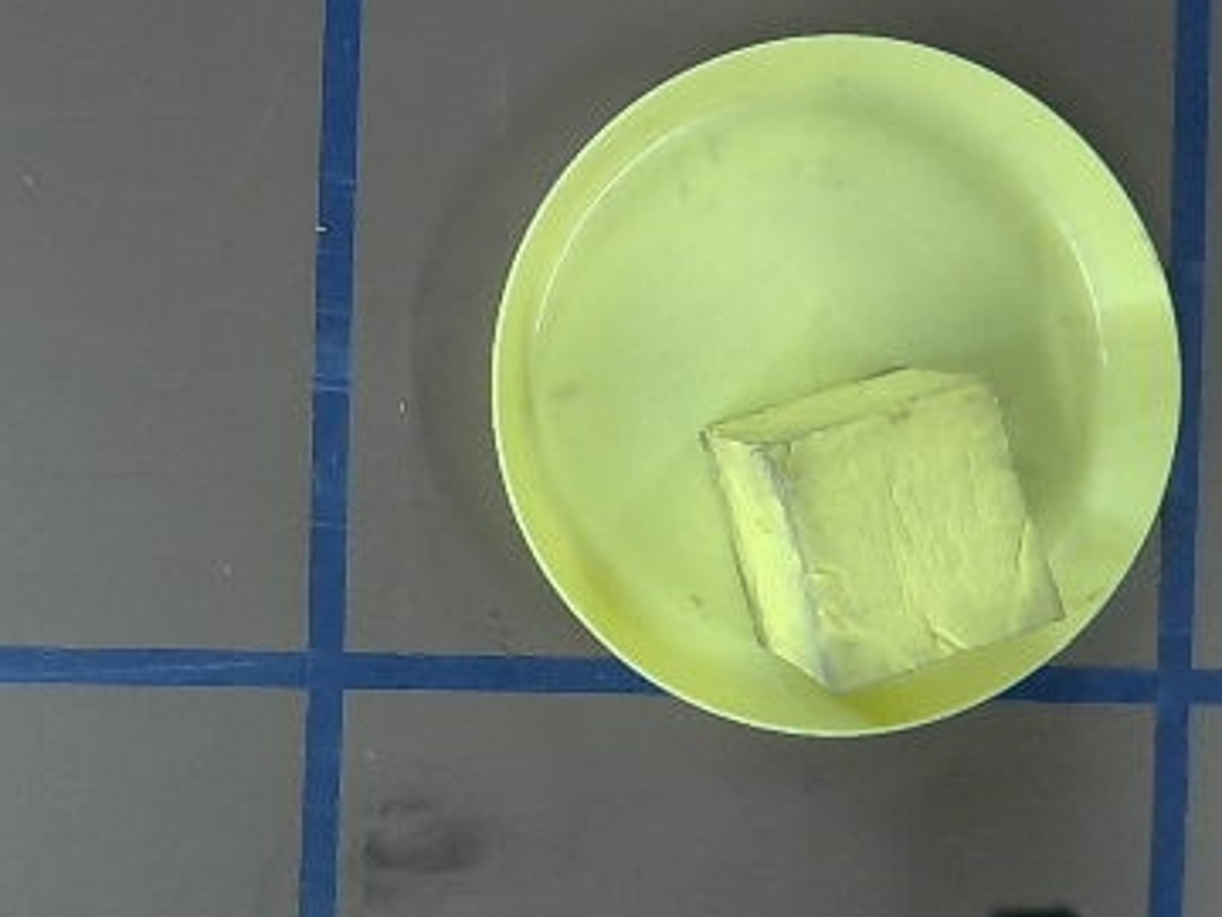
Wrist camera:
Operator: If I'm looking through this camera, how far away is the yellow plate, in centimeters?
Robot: About 42.8 cm from the camera.
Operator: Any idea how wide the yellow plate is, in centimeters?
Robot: About 18.5 cm, judging by the image.
